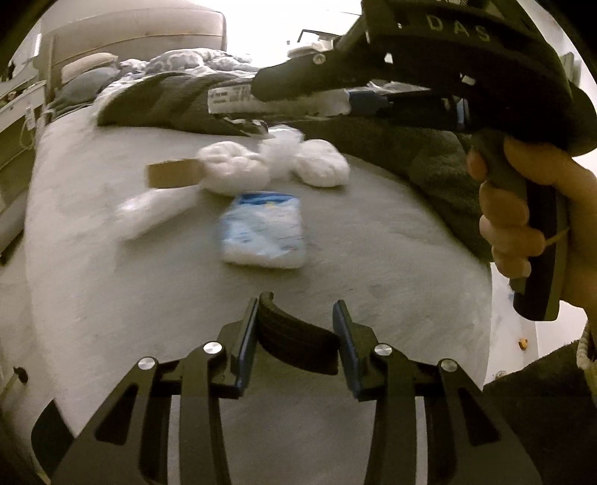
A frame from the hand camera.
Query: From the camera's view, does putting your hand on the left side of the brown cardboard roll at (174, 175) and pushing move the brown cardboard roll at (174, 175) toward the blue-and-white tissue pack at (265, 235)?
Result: yes
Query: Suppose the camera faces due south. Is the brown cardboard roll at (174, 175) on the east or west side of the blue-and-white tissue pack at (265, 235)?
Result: east
